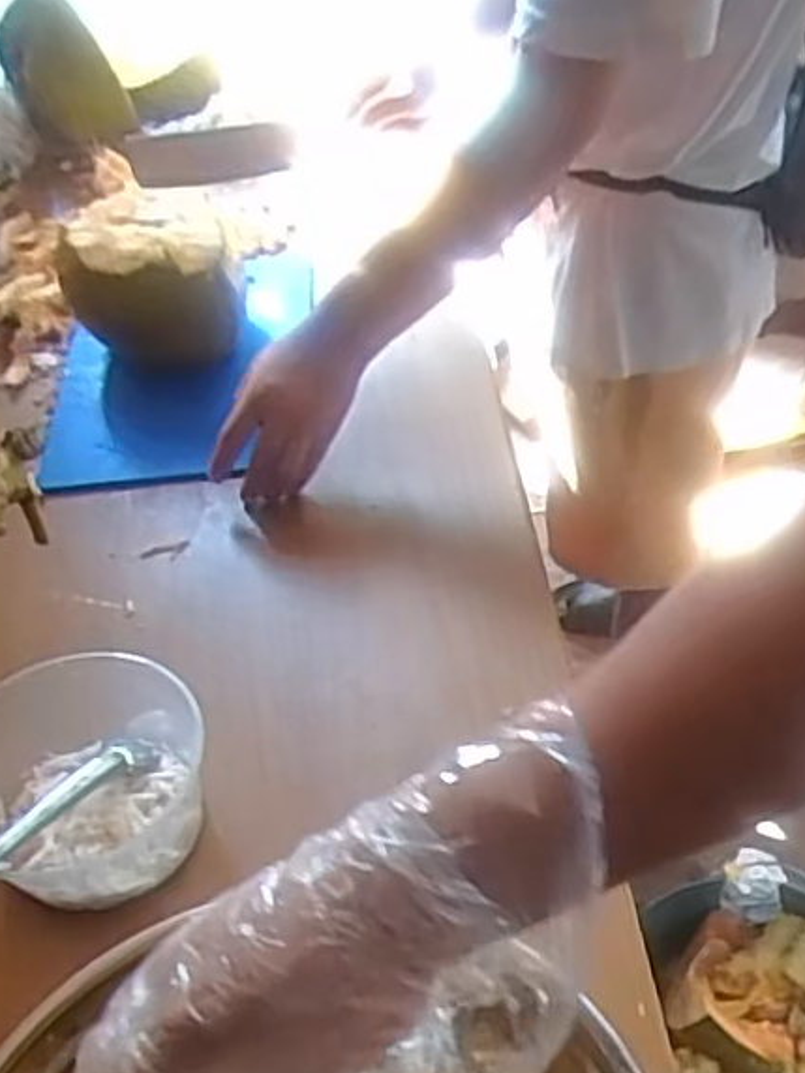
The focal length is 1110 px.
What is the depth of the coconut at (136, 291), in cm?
107.2
